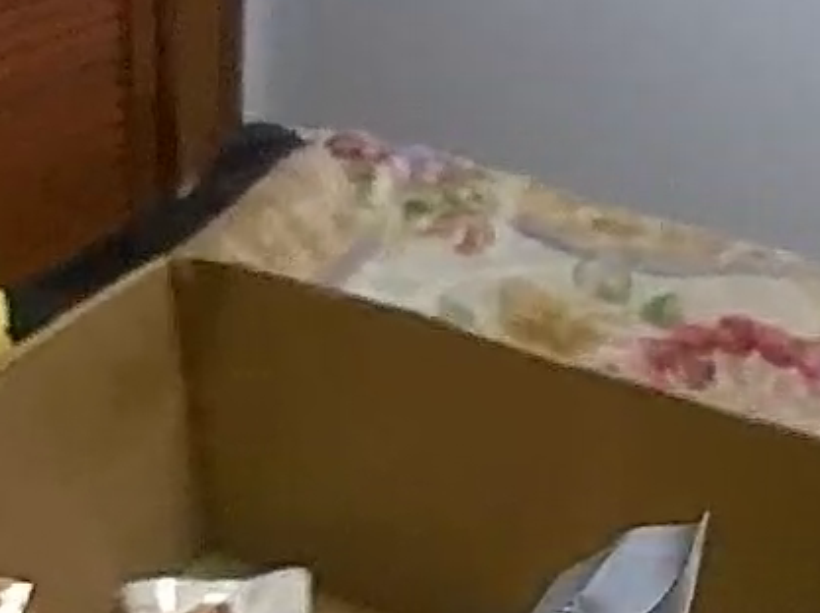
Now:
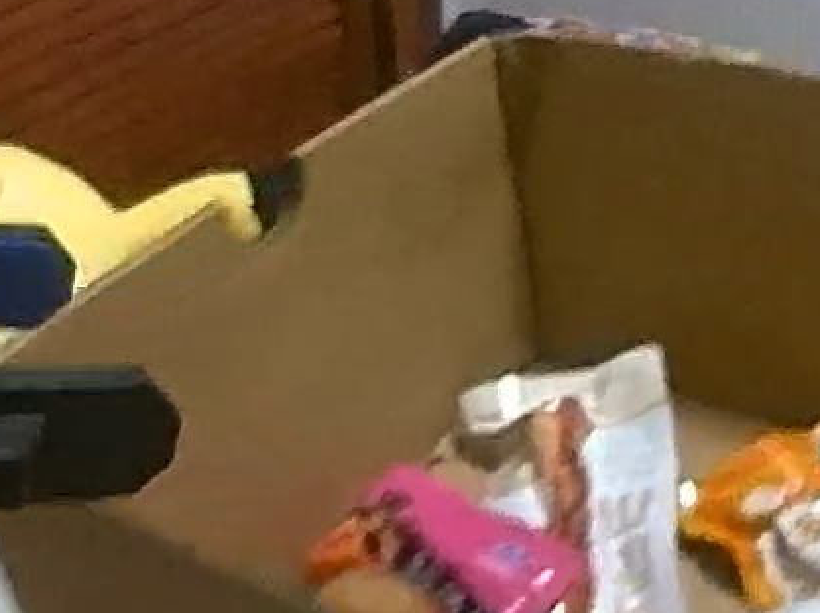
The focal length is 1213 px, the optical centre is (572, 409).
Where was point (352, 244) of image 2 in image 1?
[24, 458]
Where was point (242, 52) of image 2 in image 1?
[26, 154]
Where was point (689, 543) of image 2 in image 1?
out of view
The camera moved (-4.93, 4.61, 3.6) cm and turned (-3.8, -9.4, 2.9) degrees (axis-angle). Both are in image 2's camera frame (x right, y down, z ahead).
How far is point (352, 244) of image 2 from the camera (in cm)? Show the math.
Same point in image 1: (24, 458)
Lens distortion: too large to triangulate
Depth by eye ≈ 34.1 cm
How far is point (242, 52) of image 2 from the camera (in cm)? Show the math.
Same point in image 1: (26, 154)
Lens distortion: too large to triangulate
Depth by eye ≈ 115.6 cm
